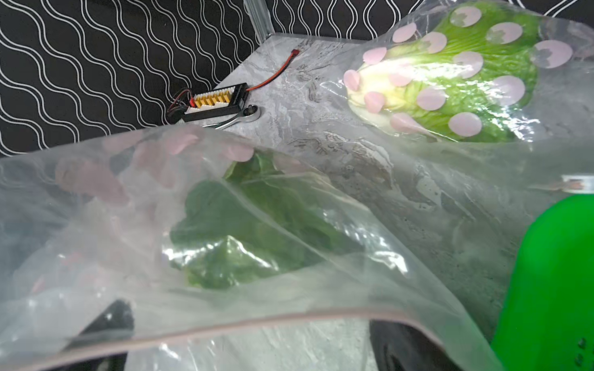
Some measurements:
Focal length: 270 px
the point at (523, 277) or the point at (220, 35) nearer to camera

The point at (523, 277).

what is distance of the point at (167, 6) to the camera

~49.7 cm.

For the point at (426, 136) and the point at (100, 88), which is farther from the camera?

The point at (100, 88).

